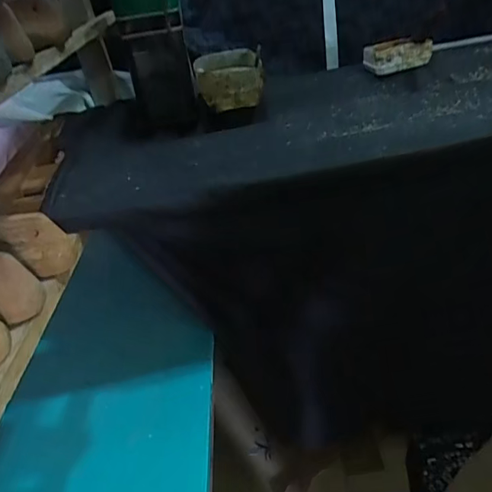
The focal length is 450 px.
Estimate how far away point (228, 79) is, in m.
0.876
